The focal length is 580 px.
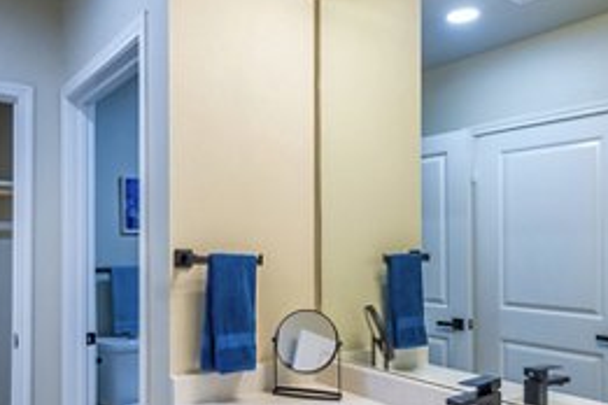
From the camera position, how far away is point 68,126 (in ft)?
8.03

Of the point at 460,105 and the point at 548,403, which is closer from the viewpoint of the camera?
the point at 548,403

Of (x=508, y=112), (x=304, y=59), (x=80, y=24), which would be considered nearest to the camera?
(x=508, y=112)

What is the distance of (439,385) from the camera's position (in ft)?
5.16

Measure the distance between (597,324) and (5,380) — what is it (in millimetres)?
2785

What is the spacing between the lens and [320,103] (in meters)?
1.98

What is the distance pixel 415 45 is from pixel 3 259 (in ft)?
7.69

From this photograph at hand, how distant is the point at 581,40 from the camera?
152 cm

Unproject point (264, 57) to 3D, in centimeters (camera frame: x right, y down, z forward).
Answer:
(-14, -45, 188)

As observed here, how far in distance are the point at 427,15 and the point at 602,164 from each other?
0.70m

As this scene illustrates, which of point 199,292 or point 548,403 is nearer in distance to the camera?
point 548,403

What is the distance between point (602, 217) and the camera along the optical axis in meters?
1.46

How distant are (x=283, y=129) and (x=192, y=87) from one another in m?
0.34

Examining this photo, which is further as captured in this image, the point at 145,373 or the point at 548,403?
the point at 145,373

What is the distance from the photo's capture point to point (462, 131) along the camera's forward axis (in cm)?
175

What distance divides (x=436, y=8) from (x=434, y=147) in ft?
1.36

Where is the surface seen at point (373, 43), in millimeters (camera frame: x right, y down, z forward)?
(215, -509, 1969)

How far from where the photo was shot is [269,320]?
1811 mm

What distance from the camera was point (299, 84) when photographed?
1.95 m

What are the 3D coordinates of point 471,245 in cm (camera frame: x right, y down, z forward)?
(48, 14, 174)

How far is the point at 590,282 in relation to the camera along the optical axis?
1.47m

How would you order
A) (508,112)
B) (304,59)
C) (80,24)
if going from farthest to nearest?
(80,24) > (304,59) > (508,112)

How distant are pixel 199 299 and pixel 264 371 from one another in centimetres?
32
